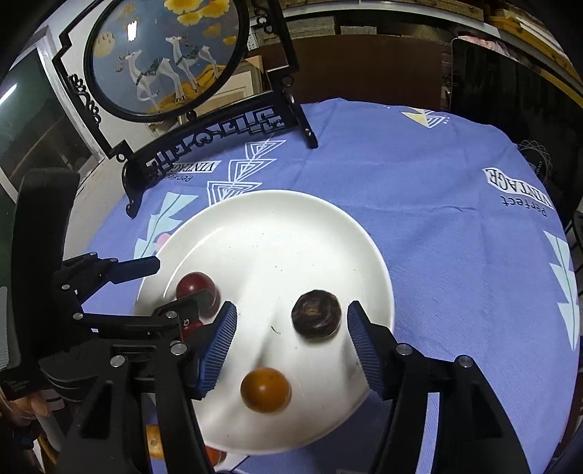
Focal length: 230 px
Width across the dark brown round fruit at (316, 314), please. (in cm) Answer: 3.9 cm
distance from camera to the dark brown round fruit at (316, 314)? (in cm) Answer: 16.4 cm
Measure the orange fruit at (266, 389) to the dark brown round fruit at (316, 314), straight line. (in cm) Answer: 6.7 cm
